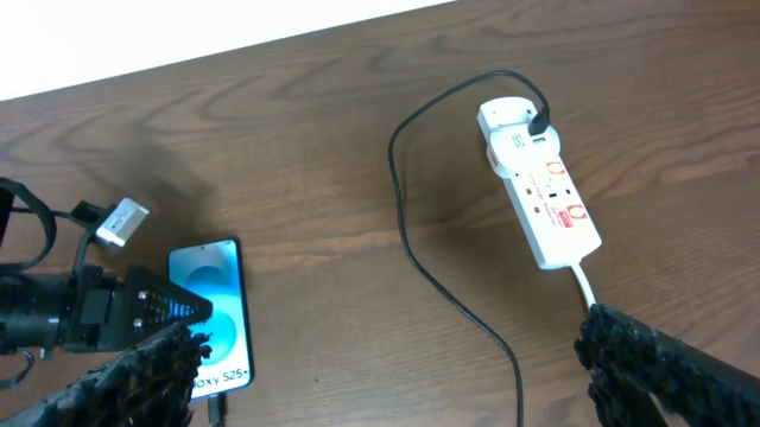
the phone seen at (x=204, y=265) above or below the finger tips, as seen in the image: above
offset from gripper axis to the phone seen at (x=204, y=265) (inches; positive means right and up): [-7.7, -6.4]
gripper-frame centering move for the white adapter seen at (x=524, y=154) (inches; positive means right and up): [+5.9, -1.6]
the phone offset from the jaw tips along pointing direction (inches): 11.5
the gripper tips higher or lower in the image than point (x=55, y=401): higher
